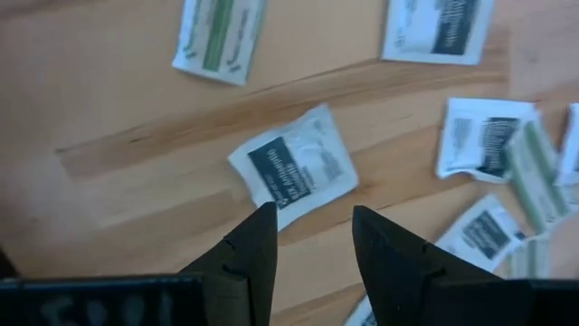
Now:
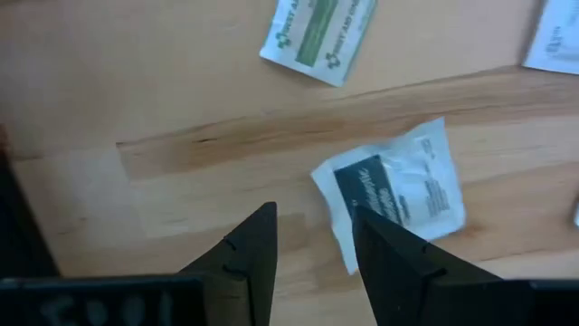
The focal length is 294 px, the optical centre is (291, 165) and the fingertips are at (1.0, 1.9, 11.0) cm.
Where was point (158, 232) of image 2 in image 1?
[107, 222]
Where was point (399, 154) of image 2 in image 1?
[297, 134]
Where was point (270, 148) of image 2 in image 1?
[192, 141]
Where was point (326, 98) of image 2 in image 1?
[231, 96]
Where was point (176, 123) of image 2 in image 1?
[109, 128]
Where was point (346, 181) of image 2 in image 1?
[258, 161]
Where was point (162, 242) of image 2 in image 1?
[112, 230]
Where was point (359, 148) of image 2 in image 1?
[265, 134]
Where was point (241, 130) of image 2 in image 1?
[165, 129]
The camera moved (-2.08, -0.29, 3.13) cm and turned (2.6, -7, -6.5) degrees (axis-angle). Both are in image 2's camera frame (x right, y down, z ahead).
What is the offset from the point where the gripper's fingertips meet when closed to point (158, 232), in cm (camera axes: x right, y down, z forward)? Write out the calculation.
Match in image 1: (107, 222)
Lens distortion: small
With the camera's turn undone = (107, 222) rotated by (-2.6, 7, 6.5) degrees = (147, 214)
Disparity in y = 214 - 232 = -18 px
Pixels from centre = 214 - 165 = 49 px
Depth = (focal length * move down - pixels from centre * move ahead) / disparity = (294 * (-0.29) - 49 * 3.13) / (-18) = (-85.26 - 153.37) / (-18) = -238.63 / (-18) = 13.3 cm
Right of the camera = (x - centre x) * depth / focal length = (158 - 291) * 13.3 / 294 = -6.0 cm
Down from the camera = (y - centre y) * depth / focal length = (232 - 165) * 13.3 / 294 = 3.0 cm
From the fingertips = (right, down, depth) - fingertips = (-6.0, 3.0, 13.3) - (1.0, 1.9, 11.0) = (-7.0, 1.1, 2.3) cm
Between the fingers? no
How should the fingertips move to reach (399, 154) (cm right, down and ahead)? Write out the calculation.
Match in image 1: (297, 134)
Lens distortion: small
With the camera's turn undone = (297, 134) rotated by (-2.6, 7, 6.5) degrees = (336, 150)
Disparity in x = 336 - 399 = -63 px
Pixels from centre = 336 - 291 = 45 px
Depth = (focal length * move right - pixels from centre * move ahead) / disparity = (294 * (-2.08) - 45 * 3.13) / (-63) = (-611.52 - 140.85) / (-63) = -752.37 / (-63) = 11.9 cm
Right of the camera = (x - centre x) * depth / focal length = (399 - 291) * 11.9 / 294 = 4.4 cm
Down from the camera = (y - centre y) * depth / focal length = (154 - 165) * 11.9 / 294 = -0.4 cm
From the fingertips = (right, down, depth) - fingertips = (4.4, -0.4, 11.9) - (1.0, 1.9, 11.0) = (3.4, -2.3, 0.9) cm
Between the fingers? no
